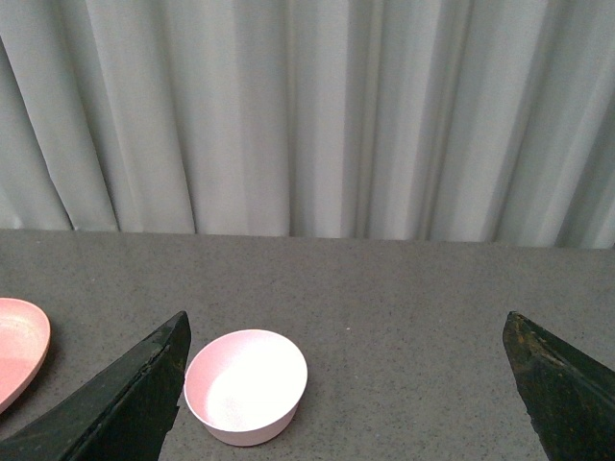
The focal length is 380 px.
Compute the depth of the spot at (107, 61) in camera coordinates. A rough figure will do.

54 cm

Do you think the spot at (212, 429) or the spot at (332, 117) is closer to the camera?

the spot at (212, 429)

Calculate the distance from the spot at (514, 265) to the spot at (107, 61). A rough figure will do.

70 cm

